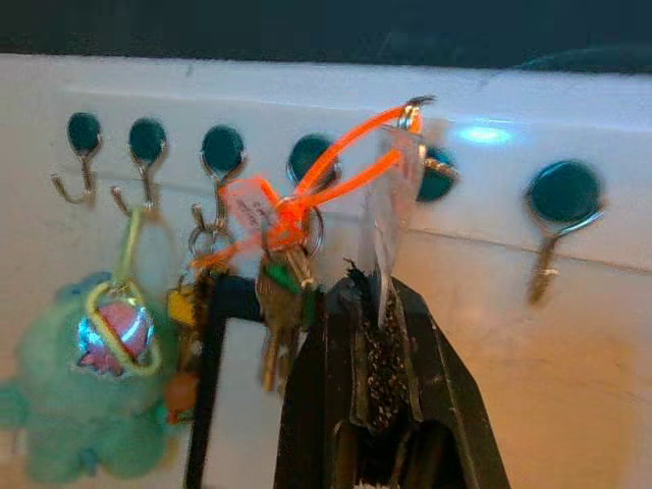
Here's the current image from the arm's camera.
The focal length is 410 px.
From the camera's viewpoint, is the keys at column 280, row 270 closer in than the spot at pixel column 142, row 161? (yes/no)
Yes
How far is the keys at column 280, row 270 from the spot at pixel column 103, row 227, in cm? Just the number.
11.3
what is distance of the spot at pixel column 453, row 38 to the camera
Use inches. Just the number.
5.3
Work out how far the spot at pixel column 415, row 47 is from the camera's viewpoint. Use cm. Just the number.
13.8
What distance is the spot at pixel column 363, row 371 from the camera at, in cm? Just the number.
7.4
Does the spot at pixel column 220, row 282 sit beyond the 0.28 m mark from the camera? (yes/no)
No
